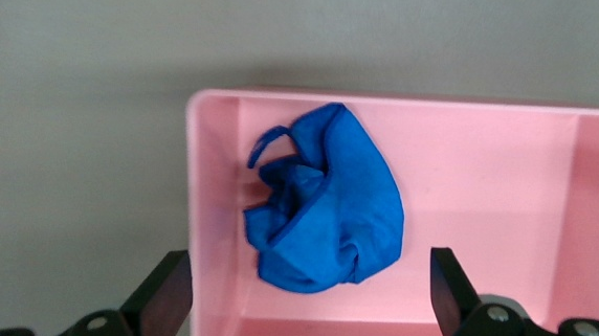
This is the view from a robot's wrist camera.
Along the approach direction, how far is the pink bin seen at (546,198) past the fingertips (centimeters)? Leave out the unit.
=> 19.8
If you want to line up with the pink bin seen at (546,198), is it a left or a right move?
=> right
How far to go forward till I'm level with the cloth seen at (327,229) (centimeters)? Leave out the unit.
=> 14.8
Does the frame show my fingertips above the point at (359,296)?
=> yes
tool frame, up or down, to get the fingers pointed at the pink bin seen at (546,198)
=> down
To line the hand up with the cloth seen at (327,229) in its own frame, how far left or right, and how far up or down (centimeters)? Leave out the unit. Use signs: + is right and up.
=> (0.4, -5.3)
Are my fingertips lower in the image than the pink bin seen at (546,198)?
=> yes
